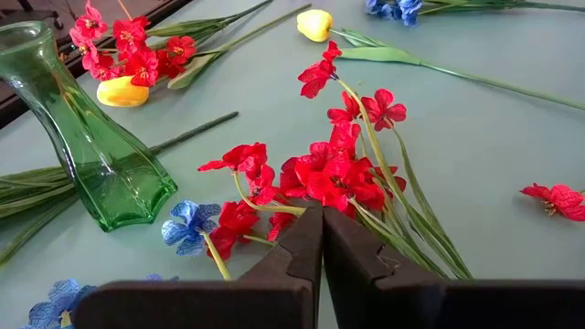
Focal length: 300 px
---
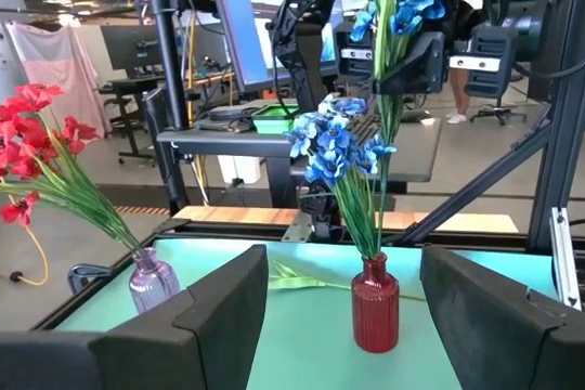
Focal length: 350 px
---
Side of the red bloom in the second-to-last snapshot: right.
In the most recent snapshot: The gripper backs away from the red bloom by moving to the right.
